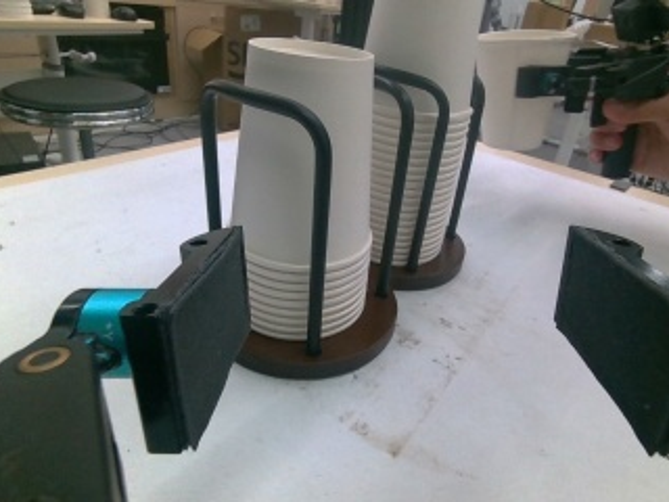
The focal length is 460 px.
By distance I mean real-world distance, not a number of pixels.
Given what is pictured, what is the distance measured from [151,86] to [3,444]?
297.5 cm

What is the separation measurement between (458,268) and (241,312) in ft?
0.782

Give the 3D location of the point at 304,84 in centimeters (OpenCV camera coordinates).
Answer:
(-1.1, -6.4, 17.7)

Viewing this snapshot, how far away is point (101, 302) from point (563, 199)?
495 mm

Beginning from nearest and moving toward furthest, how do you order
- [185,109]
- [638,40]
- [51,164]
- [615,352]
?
[615,352] < [638,40] < [51,164] < [185,109]

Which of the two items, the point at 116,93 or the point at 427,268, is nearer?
the point at 427,268

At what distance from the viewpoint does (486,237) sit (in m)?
0.378

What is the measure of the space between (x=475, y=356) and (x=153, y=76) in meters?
2.860

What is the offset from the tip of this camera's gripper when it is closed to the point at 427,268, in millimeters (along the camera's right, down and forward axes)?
(45, 4, 188)

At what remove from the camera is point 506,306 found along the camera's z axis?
0.960 feet

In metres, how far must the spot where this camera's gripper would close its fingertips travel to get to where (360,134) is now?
0.103

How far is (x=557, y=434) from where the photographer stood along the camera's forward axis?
20.6 cm

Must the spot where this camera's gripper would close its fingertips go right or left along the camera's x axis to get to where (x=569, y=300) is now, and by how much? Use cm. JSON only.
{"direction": "right", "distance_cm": 4.0}

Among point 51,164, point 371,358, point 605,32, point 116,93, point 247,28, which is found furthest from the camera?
point 247,28

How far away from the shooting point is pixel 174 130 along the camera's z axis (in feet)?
8.367

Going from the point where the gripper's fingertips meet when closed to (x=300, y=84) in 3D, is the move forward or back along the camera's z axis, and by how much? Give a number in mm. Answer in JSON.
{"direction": "forward", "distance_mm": 64}

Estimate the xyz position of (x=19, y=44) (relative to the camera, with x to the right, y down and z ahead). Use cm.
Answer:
(-108.6, -71.4, 163.4)

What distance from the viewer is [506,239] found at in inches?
14.91

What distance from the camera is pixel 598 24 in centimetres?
210.5

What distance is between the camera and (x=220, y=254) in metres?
0.092

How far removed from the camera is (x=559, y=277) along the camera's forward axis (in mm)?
331

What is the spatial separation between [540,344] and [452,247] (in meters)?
0.096

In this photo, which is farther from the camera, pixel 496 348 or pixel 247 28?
pixel 247 28

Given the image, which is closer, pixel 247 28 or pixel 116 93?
pixel 116 93

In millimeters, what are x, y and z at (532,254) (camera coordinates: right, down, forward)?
(162, 3, 361)

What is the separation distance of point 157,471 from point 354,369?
0.097 m

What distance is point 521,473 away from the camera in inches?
7.35
